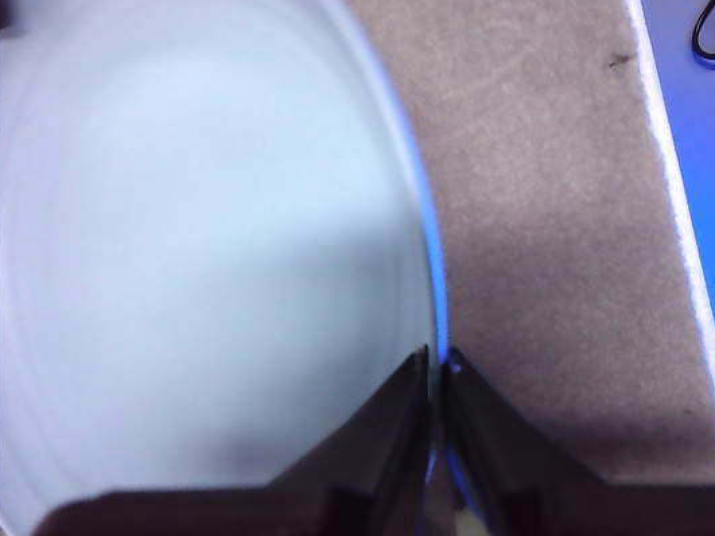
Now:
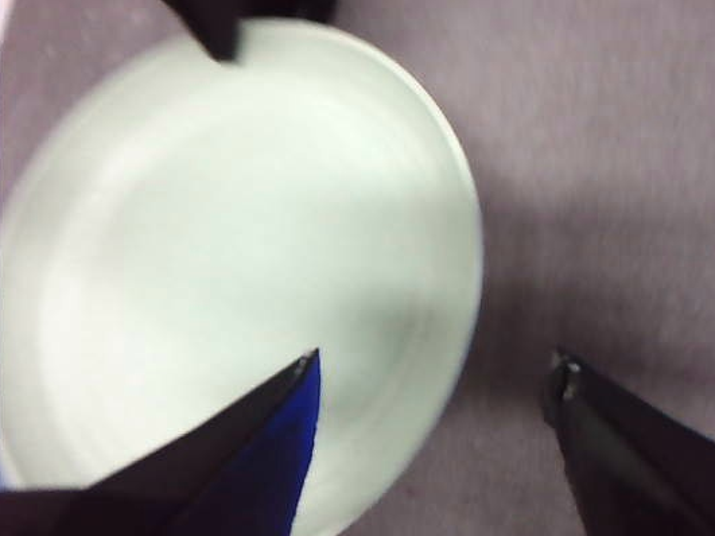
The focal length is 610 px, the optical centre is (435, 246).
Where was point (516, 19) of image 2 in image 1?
hidden
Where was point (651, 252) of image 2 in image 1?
[571, 374]
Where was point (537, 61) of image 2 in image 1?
hidden
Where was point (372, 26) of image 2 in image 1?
hidden
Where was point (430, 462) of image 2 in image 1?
out of view
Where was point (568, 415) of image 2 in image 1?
on the gripper
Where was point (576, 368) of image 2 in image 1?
on the gripper
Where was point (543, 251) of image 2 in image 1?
hidden
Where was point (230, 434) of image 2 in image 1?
on the gripper
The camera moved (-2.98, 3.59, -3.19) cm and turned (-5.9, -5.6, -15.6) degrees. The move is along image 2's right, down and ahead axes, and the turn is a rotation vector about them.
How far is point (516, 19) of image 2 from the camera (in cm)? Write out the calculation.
In image 1: hidden, so can't triangulate
Depth: about 30.6 cm
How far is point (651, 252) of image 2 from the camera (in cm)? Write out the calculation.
In image 1: (571, 374)
Lens distortion: small
Without the rotation = (571, 374) rotated by (5.9, 5.6, 15.6) degrees = (600, 352)
Shift in y = 352 - 252 = 100 px
Pixels from centre = 352 - 246 = 106 px
Depth = (focal length * move down - pixels from centre * move ahead) / shift = (610 * 3.59 - 106 * (-3.19)) / 100 = (2189.9 - (-338.14)) / 100 = 2528.04 / 100 = 25.3 cm
